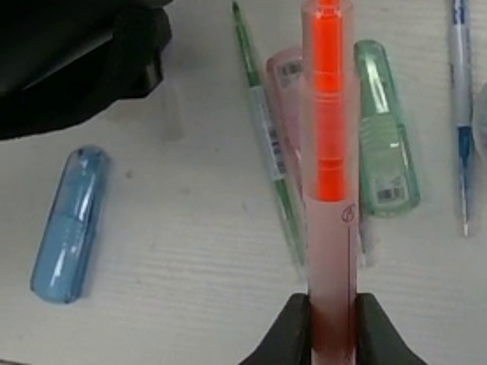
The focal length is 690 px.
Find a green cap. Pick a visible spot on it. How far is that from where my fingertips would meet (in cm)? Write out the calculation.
Where the fingertips would meet: at (334, 294), depth ≈ 14.9 cm
Green cap: at (384, 151), depth ≈ 33.4 cm
Forward = object depth − fingertip depth = 33.4 − 14.9 = 18.5 cm
Right of the fingertips ≈ 2.2 cm
Down from the fingertips ≈ -4.6 cm
Straight-line distance = √(forward² + right² + down²) = √(18.5² + 2.2² + (-4.6)²) = 19.2 cm
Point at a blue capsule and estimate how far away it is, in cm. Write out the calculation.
Location: (67, 227)
Opposite edges: (52, 302), (92, 145)
Apparent span = √((92 − 52)² + (302 − 145)²) = 162 px
Actual span ≈ 8.7 cm
Distance from the camera = focal length × actual span ÷ apparent span = 690 × 8.7 ÷ 162 = 37.1 cm
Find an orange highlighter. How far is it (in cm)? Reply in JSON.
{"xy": [324, 114], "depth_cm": 11.4}
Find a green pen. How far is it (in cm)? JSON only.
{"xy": [266, 139], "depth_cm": 35.0}
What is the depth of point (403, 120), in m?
0.337
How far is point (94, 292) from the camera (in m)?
0.380
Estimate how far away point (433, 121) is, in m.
0.341
